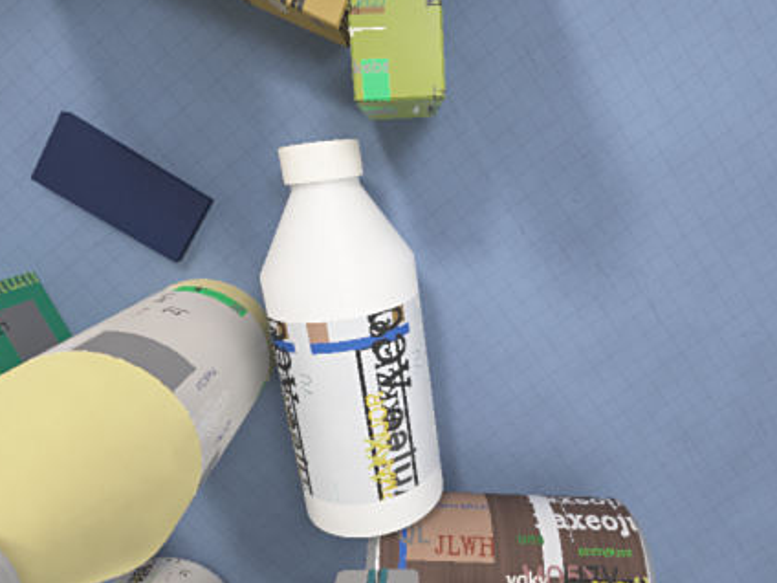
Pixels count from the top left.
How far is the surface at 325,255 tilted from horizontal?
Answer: around 30 deg
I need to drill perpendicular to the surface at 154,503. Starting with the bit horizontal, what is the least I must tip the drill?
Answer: around 30 deg
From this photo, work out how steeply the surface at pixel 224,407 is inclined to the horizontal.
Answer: around 90 deg
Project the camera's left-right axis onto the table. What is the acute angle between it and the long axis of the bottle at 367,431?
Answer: around 82 deg
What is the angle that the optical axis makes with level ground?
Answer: around 76 deg
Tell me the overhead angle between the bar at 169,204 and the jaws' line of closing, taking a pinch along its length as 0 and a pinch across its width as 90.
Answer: around 34 deg
